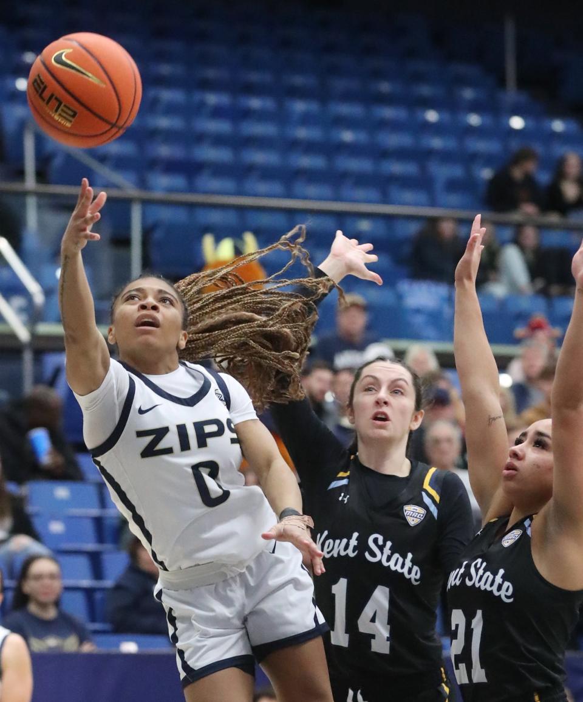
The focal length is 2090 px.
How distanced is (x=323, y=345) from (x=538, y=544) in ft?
24.6

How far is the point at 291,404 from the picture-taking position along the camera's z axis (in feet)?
23.3

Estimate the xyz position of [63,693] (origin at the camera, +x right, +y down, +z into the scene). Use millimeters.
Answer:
(-991, 1486, 9092)

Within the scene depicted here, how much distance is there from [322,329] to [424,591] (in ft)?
22.1

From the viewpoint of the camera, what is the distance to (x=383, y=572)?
6.70 metres

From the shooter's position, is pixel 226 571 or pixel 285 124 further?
pixel 285 124

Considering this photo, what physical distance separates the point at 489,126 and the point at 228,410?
1735cm

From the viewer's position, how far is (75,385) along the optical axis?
18.7ft

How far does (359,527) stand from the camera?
6.84m

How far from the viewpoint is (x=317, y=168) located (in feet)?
67.2

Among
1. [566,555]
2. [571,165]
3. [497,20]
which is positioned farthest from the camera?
[497,20]

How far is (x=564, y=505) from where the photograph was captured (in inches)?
218

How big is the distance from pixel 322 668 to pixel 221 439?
0.71m

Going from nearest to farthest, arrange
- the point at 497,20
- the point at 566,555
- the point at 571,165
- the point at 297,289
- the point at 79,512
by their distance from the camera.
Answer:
the point at 566,555 → the point at 297,289 → the point at 79,512 → the point at 571,165 → the point at 497,20

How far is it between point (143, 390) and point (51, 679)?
11.5ft

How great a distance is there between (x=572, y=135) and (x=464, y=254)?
17.1 metres

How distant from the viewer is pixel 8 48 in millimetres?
20669

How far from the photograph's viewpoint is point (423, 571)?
266 inches

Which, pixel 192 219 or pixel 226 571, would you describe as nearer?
pixel 226 571

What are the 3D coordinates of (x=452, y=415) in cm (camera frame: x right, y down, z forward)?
(99, 40, 1285)

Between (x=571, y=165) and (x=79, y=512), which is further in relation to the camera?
(x=571, y=165)

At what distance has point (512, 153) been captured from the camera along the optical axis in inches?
877

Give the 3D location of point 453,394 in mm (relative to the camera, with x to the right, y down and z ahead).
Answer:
(1008, 272, 13033)
